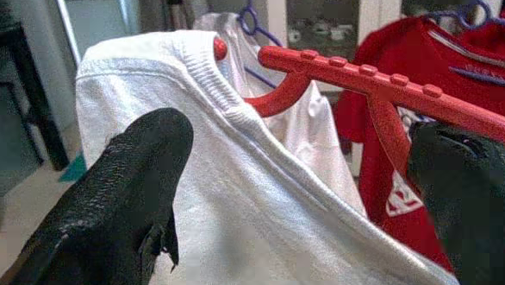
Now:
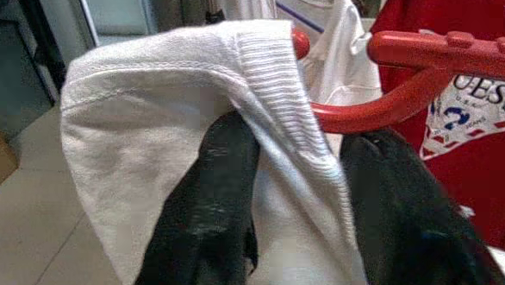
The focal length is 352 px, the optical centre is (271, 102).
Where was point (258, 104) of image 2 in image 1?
moved
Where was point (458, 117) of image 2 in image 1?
hidden
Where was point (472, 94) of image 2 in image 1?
hidden
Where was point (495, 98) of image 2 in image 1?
hidden
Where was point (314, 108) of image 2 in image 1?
moved
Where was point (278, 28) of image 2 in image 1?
moved
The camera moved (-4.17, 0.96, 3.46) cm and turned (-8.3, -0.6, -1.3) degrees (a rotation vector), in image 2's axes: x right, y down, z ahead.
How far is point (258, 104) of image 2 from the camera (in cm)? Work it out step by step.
In image 1: it moved, so can't triangulate
Depth by eye ≈ 8.0 cm
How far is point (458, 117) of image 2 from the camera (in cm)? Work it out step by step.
In image 1: hidden, so can't triangulate
Depth by eye ≈ 56.1 cm
